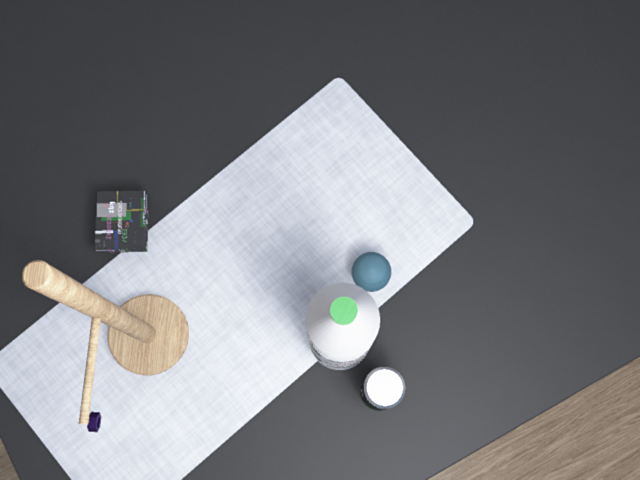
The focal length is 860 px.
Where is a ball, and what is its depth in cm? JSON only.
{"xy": [371, 271], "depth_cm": 120.4}
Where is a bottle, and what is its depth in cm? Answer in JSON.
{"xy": [341, 325], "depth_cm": 94.9}
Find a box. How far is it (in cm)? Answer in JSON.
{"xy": [121, 221], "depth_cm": 125.1}
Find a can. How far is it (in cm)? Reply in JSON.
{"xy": [382, 389], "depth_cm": 109.5}
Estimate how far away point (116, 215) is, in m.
1.253
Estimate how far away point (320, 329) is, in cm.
98.6
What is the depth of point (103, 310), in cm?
94.2
